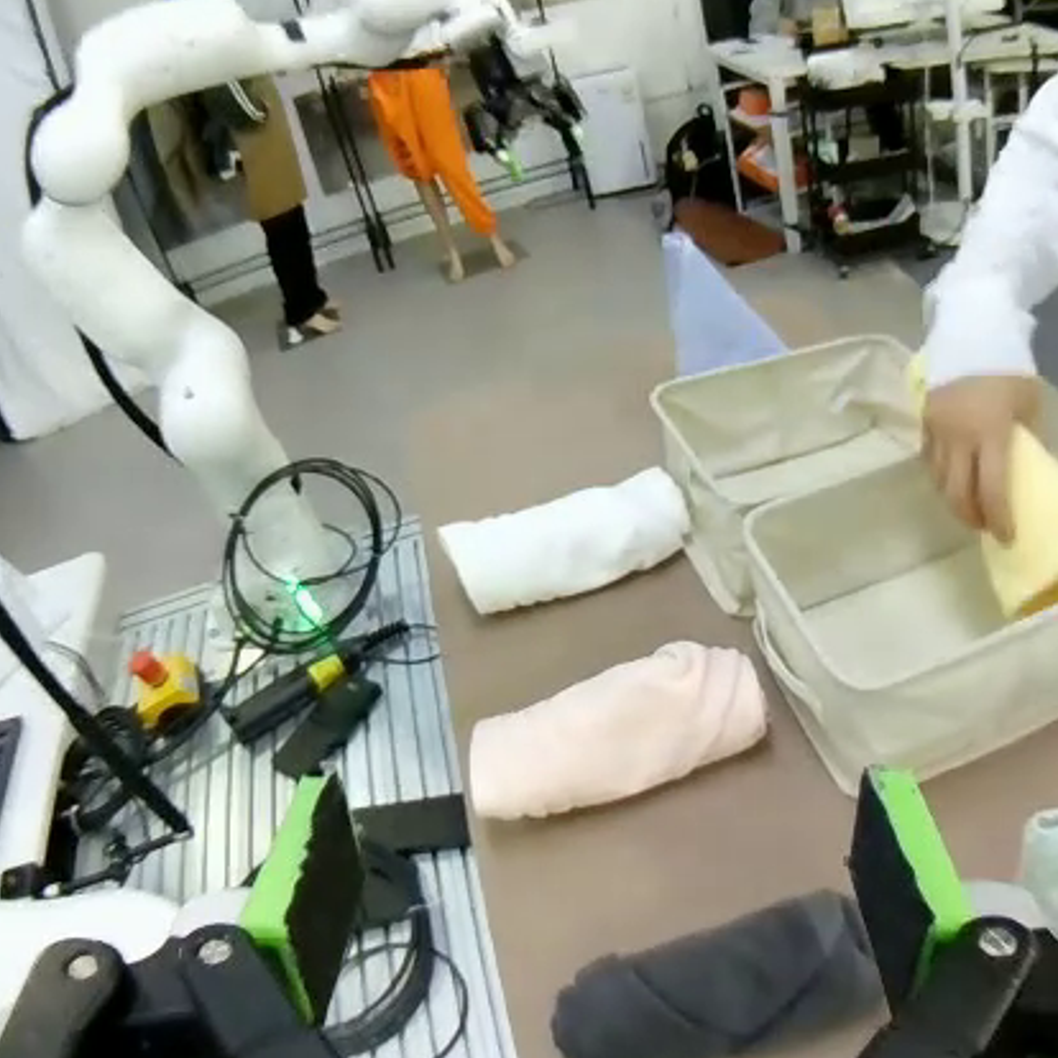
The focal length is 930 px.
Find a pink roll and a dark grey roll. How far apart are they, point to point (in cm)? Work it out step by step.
Pink roll: at (683, 709), depth: about 69.5 cm
Dark grey roll: at (785, 972), depth: about 52.2 cm
Offset across the image: about 14.6 cm
Depth offset = 69.5 - 52.2 = 17.3 cm
Distance = sqrt(offset across the image^2 + depth offset^2) = sqrt(14.6^2 + 17.3^2) = 22.6 cm
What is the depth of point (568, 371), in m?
1.269
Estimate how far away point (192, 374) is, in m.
0.939
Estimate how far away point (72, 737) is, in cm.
104.3
